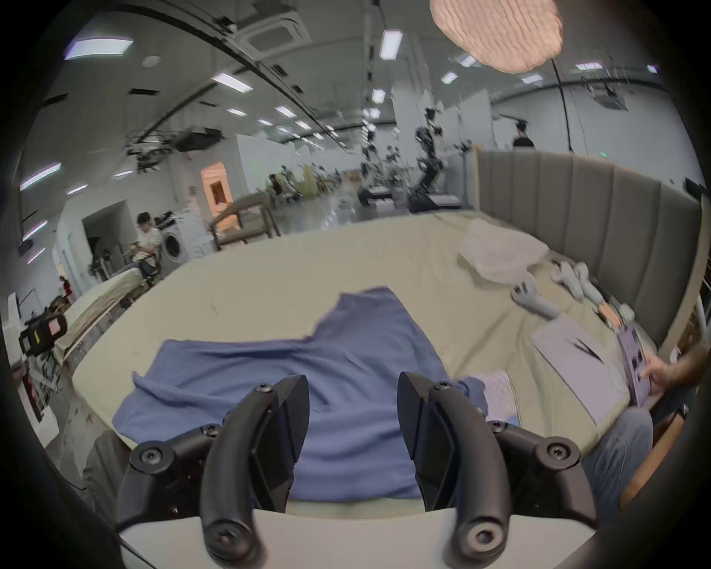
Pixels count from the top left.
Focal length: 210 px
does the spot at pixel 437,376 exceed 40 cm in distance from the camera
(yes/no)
No.
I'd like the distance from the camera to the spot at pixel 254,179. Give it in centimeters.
635.5
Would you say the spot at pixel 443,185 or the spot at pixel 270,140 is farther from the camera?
spot at pixel 270,140
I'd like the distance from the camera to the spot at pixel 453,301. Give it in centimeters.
42.4
